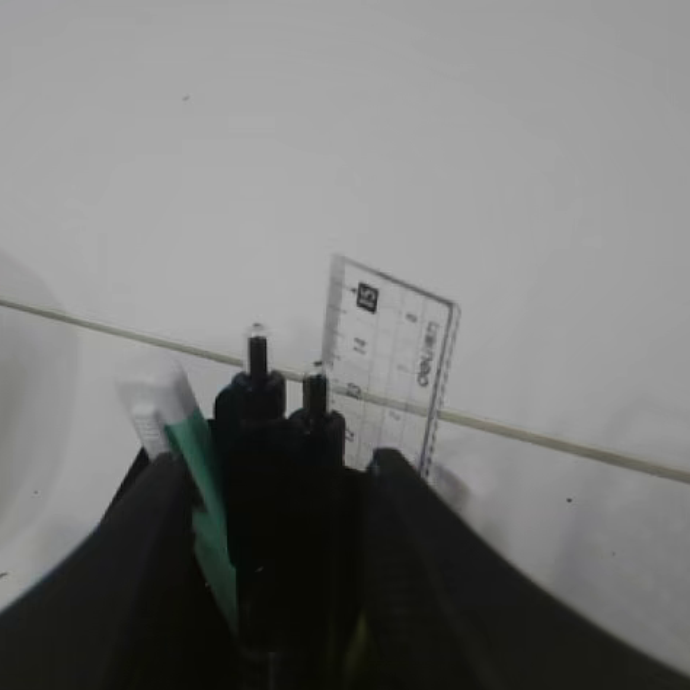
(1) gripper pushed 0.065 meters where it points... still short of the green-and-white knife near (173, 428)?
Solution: no
